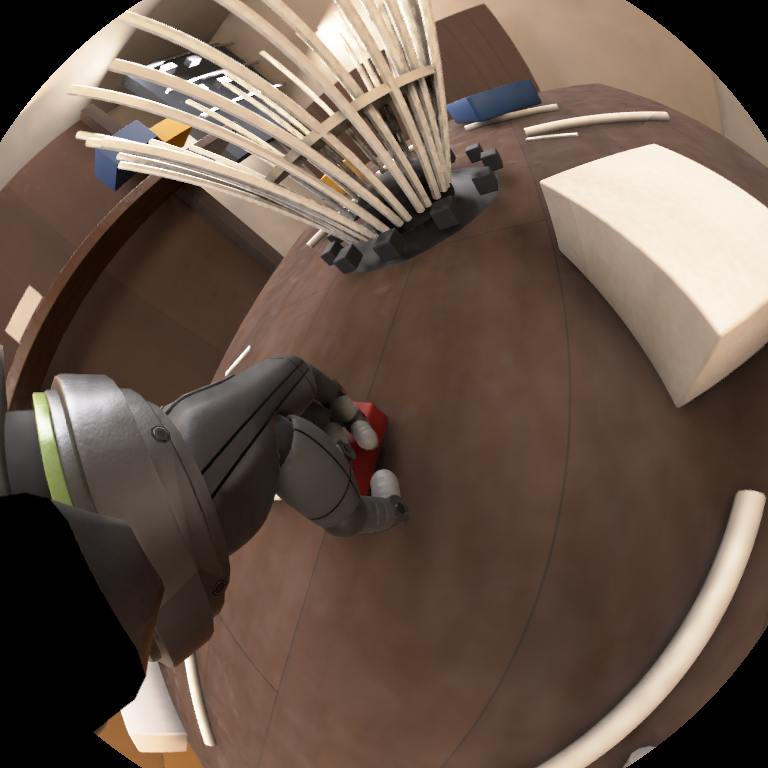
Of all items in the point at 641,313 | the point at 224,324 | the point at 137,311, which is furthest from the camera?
the point at 224,324

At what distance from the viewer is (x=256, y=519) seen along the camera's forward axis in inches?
2.20

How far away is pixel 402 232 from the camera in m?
0.307

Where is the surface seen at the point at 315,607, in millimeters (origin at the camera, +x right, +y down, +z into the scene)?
(-47, 154, 140)

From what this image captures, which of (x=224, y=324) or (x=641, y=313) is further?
(x=224, y=324)

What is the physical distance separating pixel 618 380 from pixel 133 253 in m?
1.477

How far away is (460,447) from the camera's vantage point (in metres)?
0.144

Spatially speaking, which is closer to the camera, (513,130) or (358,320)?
(358,320)

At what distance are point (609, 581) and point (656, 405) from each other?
84mm

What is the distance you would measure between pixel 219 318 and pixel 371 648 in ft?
4.395

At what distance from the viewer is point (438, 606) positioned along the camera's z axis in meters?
0.104

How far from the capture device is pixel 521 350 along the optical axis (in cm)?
14.7

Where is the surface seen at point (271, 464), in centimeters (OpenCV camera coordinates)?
(-2.8, 2.0, 6.3)

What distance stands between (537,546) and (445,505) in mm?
54

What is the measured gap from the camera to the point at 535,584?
0.086 meters

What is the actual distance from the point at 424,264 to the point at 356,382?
5.28 inches

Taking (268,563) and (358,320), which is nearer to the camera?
(268,563)

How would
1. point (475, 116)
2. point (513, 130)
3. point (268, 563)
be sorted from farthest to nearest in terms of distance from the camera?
point (475, 116) → point (513, 130) → point (268, 563)

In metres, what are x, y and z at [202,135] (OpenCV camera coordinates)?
(-1.075, -1.472, 0.872)

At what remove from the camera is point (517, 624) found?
79 millimetres

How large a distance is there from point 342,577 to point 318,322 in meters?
0.275

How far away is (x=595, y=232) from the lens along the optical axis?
94 mm

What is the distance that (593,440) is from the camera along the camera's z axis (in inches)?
3.98
